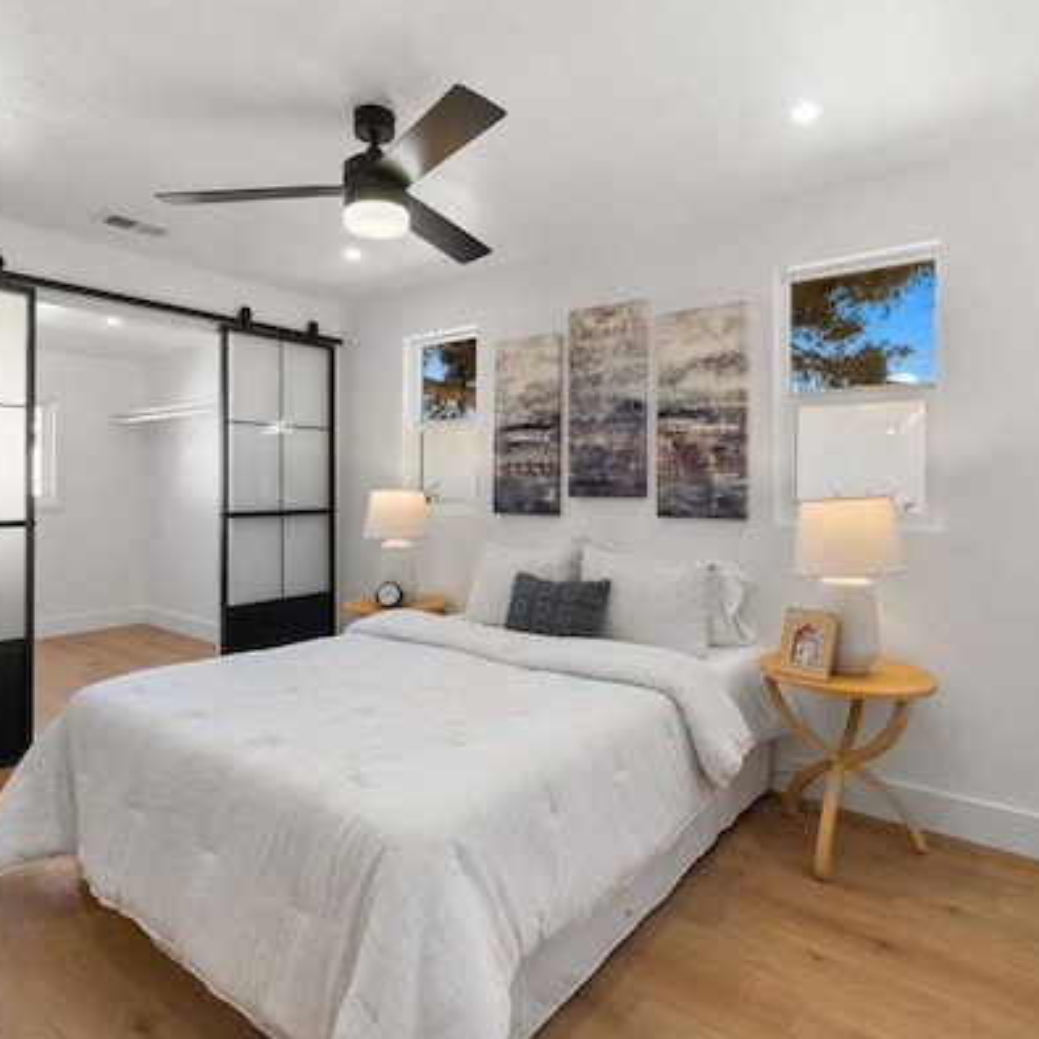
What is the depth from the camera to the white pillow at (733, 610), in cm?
324.8
